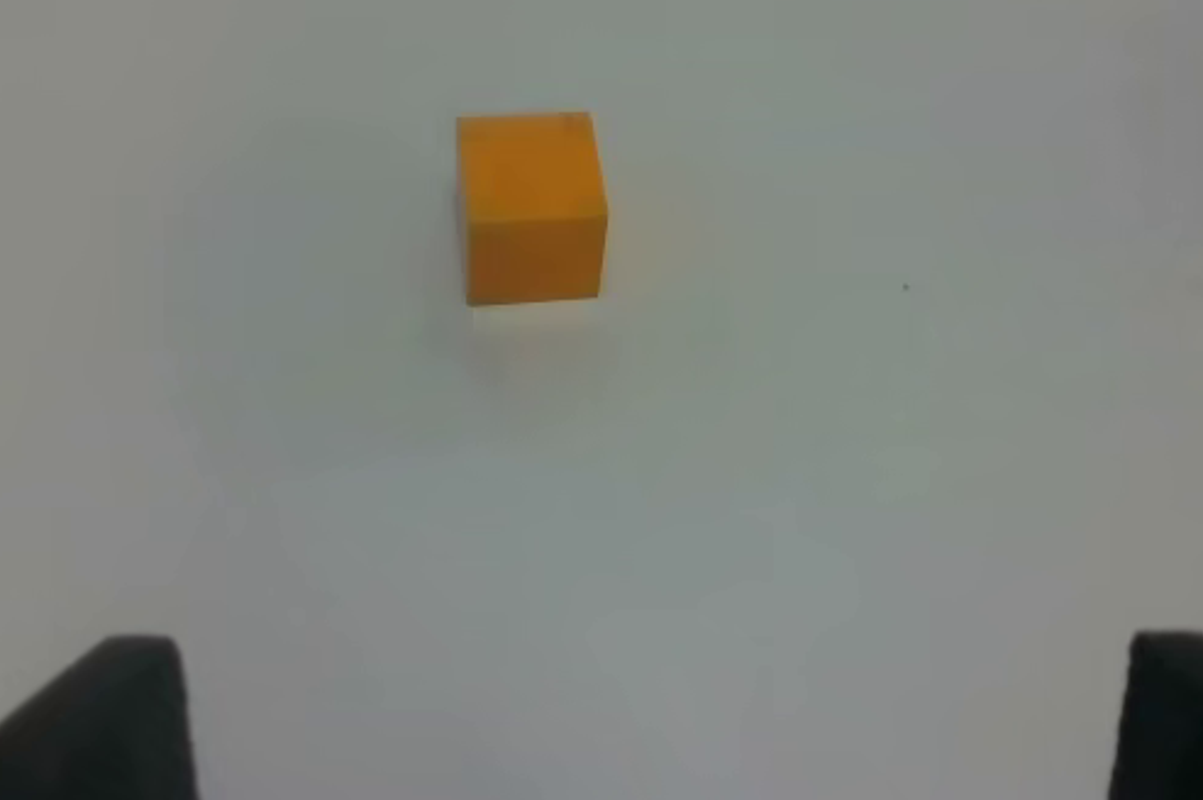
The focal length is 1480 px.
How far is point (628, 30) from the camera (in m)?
0.515
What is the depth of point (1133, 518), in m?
0.411
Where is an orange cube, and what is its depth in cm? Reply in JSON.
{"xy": [533, 206], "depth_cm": 40.9}
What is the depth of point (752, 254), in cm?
45.9
